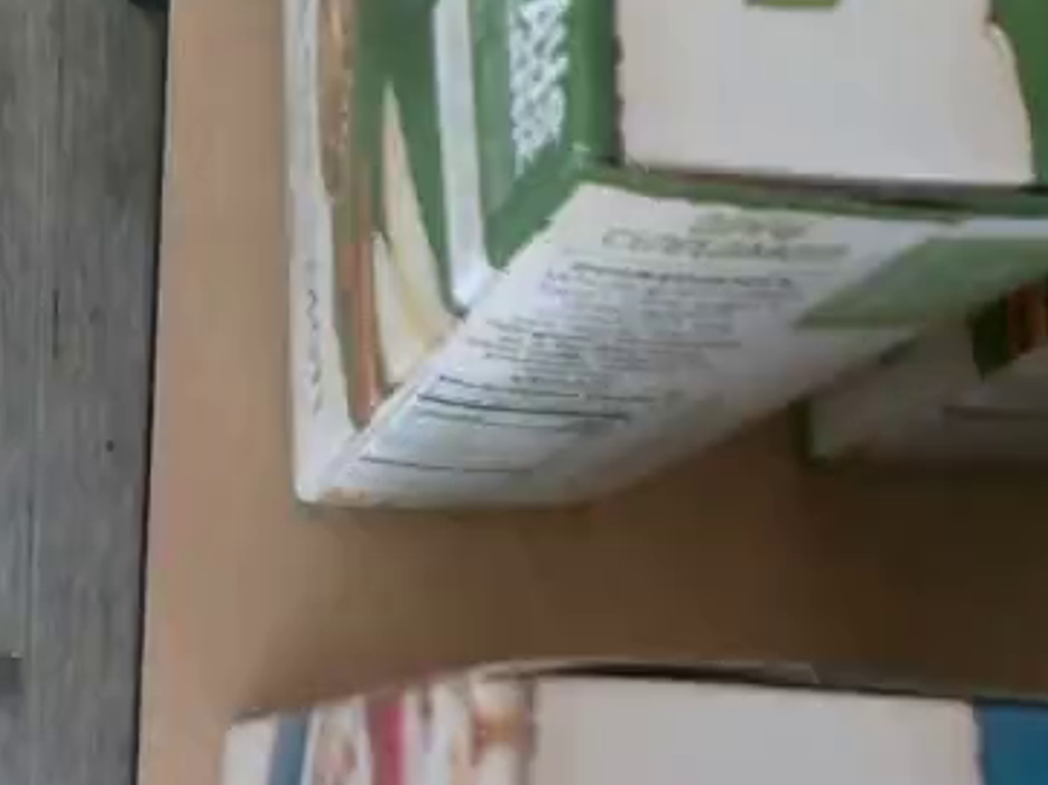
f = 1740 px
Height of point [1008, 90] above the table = 20 cm
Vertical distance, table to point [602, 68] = 20 cm
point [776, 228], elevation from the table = 19 cm
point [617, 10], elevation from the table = 20 cm
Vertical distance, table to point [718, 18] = 20 cm
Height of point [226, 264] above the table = 0 cm
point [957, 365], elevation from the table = 7 cm
